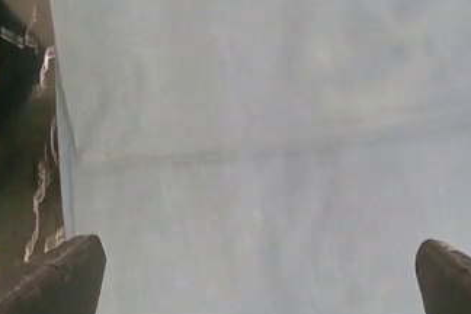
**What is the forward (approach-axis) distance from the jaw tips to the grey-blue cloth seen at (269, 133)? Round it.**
8 in.

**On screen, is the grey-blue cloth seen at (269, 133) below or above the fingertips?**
Above.

